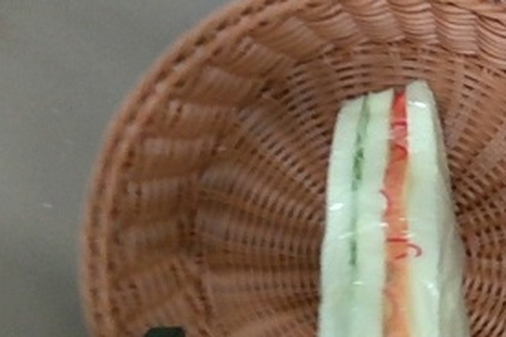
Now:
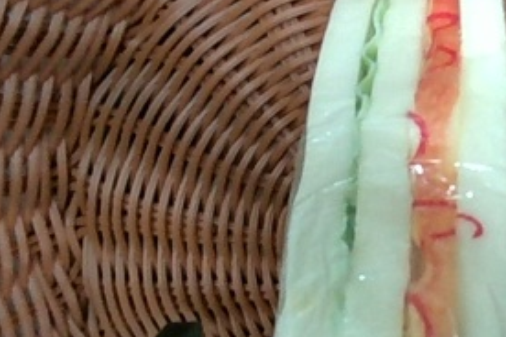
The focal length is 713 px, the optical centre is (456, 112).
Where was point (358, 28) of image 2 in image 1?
[351, 137]
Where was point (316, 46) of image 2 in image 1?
[327, 143]
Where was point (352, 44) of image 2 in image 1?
[349, 148]
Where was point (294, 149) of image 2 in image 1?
[324, 202]
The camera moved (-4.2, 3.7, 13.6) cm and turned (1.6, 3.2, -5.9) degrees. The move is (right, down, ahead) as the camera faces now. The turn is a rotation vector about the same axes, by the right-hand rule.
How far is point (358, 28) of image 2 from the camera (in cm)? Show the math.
Match in image 1: (351, 137)
Lens distortion: small
With the camera's turn undone = (351, 137) rotated by (-1.6, -3.2, 5.9) degrees = (307, 144)
Shift in y = 144 - 28 = 116 px
Pixels from centre = 144 - 112 = 32 px
Depth = (focal length · move down - pixels from centre · move ahead) / shift = (713 · 3.7 - 32 · 13.6) / 116 = (2638.1 - 435.2) / 116 = 2202.9 / 116 = 19.0 cm
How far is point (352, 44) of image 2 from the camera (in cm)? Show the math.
Match in image 1: (349, 148)
Lens distortion: small
With the camera's turn undone = (349, 148) rotated by (-1.6, -3.2, 5.9) degrees = (304, 155)
Shift in y = 155 - 44 = 111 px
Pixels from centre = 155 - 112 = 43 px
Depth = (focal length · move down - pixels from centre · move ahead) / shift = (713 · 3.7 - 43 · 13.6) / 111 = (2638.1 - 584.8) / 111 = 2053.3 / 111 = 18.5 cm
